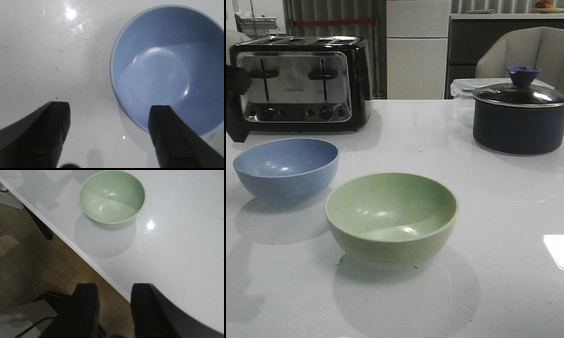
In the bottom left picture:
Query: Point [105, 327] and the green bowl at [112, 198]: which one is nearer to the camera? Tell me briefly.
Result: Should be the green bowl at [112, 198].
Query: Point [82, 325] — depth in centimetres? Tell me briefly.
Result: 7.4 centimetres.
Query: How far off is point [204, 303] from whoever took this picture in centimetres? Tell me briefly.
Result: Around 31.1 centimetres.
